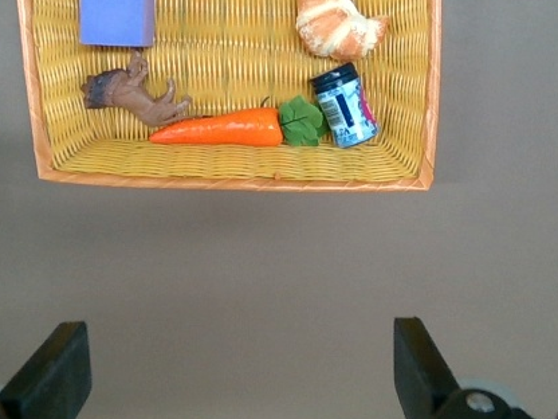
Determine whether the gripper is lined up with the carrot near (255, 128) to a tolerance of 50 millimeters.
Yes
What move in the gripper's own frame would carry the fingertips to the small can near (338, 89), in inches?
The fingertips will meet the small can near (338, 89) after a gripper-frame move of 2.9 inches to the right, 2.6 inches up and 14.0 inches forward.
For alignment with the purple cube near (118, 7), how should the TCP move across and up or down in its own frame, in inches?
In the tool frame, pointing the fingers straight at the purple cube near (118, 7) calls for a shift of 5.3 inches to the left and 5.6 inches up.
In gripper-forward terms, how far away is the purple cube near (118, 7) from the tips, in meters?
Roughly 0.342 meters ahead of the tips.
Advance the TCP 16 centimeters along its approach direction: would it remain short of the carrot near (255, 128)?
Yes
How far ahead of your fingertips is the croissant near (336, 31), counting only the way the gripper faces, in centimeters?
The croissant near (336, 31) is 35.6 centimeters ahead.
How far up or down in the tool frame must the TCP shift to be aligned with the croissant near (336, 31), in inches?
The up/down move of the end effector in its own frame that lines it up with the croissant near (336, 31) is 4.8 inches up.
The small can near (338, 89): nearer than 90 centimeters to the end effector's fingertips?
Yes
